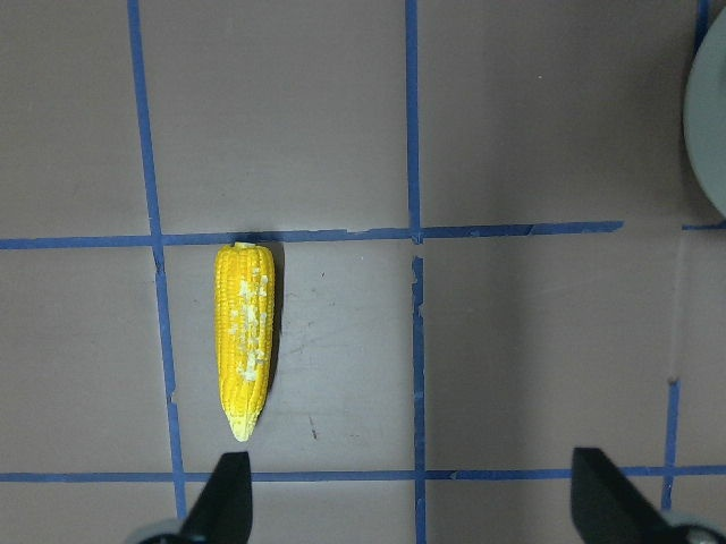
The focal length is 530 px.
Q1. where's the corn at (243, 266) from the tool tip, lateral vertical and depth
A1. In the end effector's own frame, reaching the corn at (243, 266) takes a move of 4.7 inches to the left, 1.2 inches up and 11.5 inches forward.

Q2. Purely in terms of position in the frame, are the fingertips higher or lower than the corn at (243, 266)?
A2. The fingertips are lower in the frame.

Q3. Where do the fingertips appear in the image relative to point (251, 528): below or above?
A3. The fingertips appear above point (251, 528) in the image.

